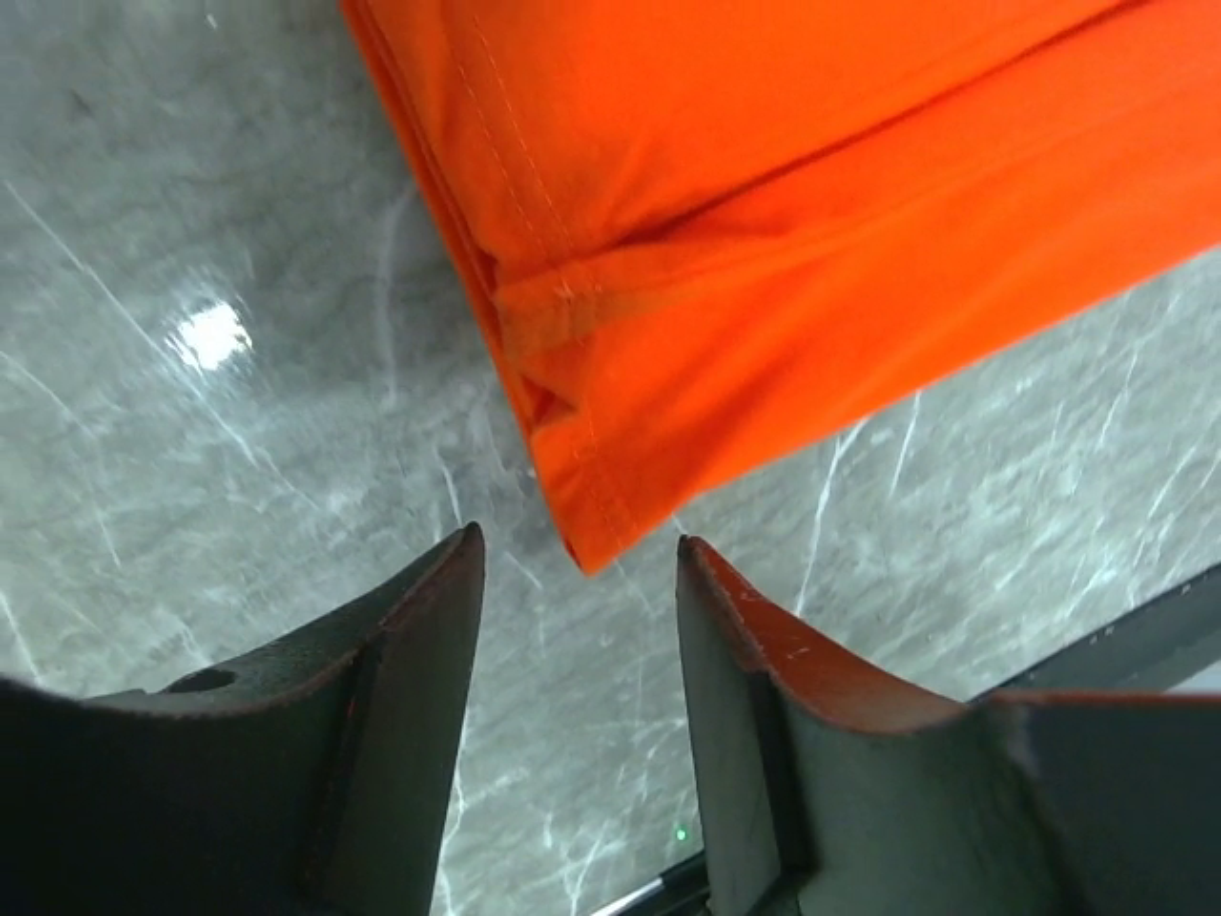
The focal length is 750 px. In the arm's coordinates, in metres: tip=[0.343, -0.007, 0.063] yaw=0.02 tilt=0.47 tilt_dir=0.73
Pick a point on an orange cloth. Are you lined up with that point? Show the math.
Orange cloth: at (735, 220)
Where the gripper would land: (516, 435)
Gap right in the picture ≈ 0.050 m
Gap up in the picture ≈ 0.051 m
Picture right, in the arm's axes = (cos(yaw), sin(yaw)) = (cos(0.02), sin(0.02)) = (1.000, 0.020)
Picture up, in the arm's axes = (-sin(yaw), cos(yaw)) = (-0.020, 1.000)
Move = gap right × picture right + gap up × picture up = 0.050 × (1.000, 0.020) + 0.051 × (-0.020, 1.000) = (0.049, 0.052) m
Target = tip + move = (0.343, -0.007) + (0.049, 0.052) = (0.392, 0.045) m
Distance to move = √(0.049² + 0.052²) = 0.071 m
Lined up (within 0.02 m)? 0.071 ≥ 0.02, so no
